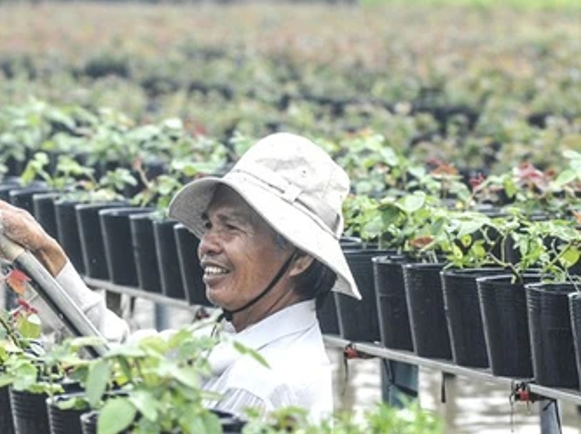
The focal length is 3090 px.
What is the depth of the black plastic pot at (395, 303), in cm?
844.6
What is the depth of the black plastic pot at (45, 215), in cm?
1130.5
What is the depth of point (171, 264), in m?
10.08
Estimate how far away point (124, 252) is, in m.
10.62
